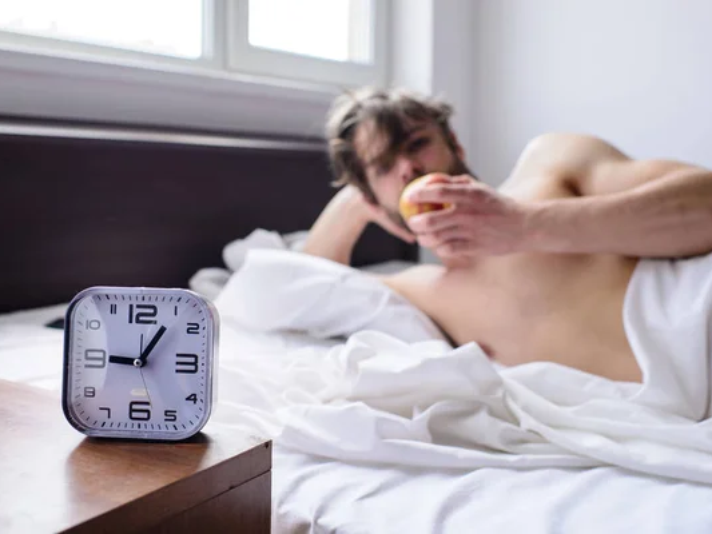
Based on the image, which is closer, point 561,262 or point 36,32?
point 561,262

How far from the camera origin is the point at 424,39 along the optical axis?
2.25 m

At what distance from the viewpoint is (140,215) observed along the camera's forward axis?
1.51 meters

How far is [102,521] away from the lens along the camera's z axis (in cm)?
42

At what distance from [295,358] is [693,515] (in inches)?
23.4

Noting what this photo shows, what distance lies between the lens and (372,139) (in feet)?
4.73

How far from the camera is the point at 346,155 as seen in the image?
151cm

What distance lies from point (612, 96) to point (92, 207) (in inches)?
54.9

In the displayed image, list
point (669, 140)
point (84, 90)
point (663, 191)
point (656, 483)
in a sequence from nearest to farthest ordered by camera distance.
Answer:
point (656, 483)
point (663, 191)
point (84, 90)
point (669, 140)

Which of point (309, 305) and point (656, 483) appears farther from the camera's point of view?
point (309, 305)

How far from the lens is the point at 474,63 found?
235 centimetres

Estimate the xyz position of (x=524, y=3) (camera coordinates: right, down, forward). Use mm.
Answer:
(488, -766, 2212)

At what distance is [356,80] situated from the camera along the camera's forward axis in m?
2.24

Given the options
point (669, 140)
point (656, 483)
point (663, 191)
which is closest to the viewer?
point (656, 483)

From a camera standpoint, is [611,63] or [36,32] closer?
[36,32]

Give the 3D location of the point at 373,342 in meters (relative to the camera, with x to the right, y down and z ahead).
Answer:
(0.02, 0.10, 1.01)

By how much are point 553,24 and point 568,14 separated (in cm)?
5

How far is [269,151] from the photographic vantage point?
68.9 inches

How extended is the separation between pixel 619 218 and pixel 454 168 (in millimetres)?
425

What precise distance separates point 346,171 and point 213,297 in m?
0.36

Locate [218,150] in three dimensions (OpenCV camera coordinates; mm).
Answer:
(-297, -252, 1631)

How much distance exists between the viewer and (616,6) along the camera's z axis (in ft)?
6.65

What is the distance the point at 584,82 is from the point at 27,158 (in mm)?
1481
